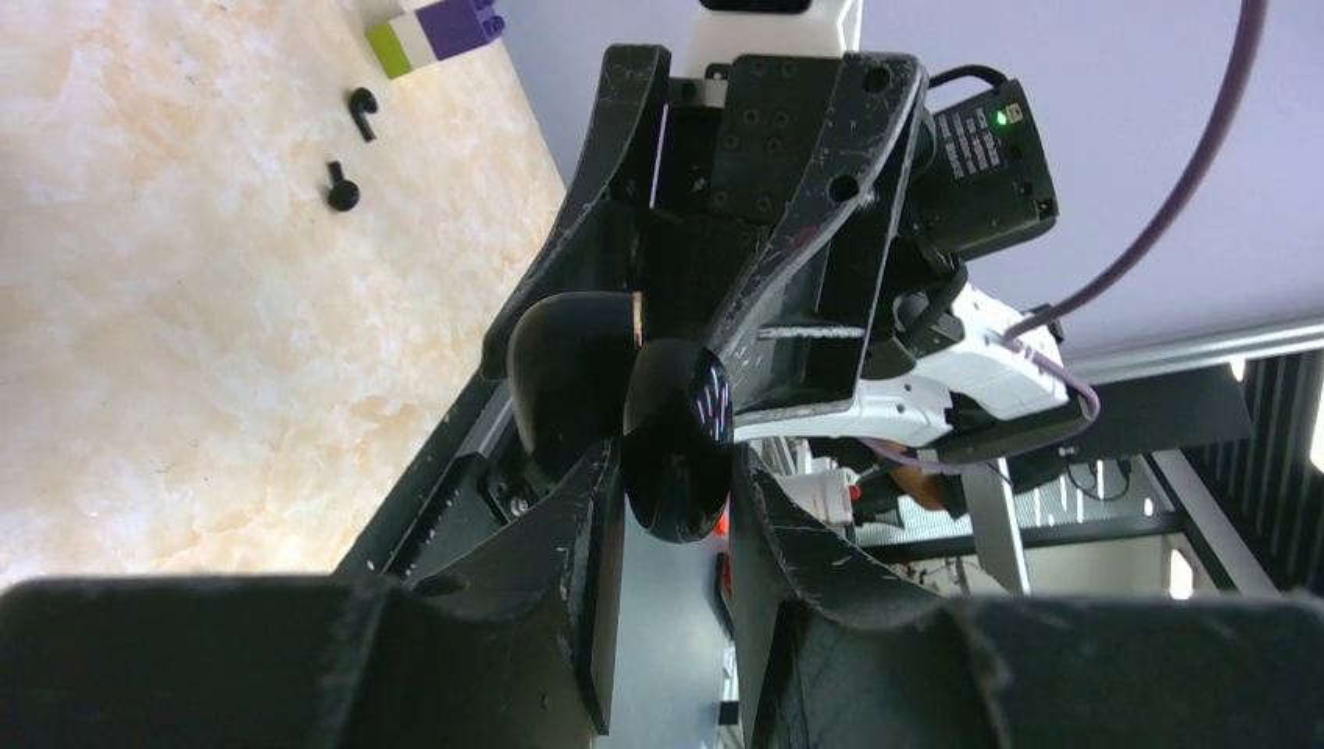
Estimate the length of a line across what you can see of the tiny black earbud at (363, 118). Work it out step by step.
Real size ≈ 2.9 cm
Endpoints: (363, 88), (363, 138)
Apparent size = 138 - 88 = 50 px
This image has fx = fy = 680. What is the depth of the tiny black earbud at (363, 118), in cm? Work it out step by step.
Depth = focal length × real size / apparent size = 680 × 2.9 / 50 = 39.4 cm
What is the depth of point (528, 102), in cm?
67.1
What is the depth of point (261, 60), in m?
0.352
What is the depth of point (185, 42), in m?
0.312
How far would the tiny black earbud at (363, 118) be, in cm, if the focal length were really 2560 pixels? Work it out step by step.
Depth = focal length × real size / apparent size = 2560 × 2.9 / 50 = 148.5 cm
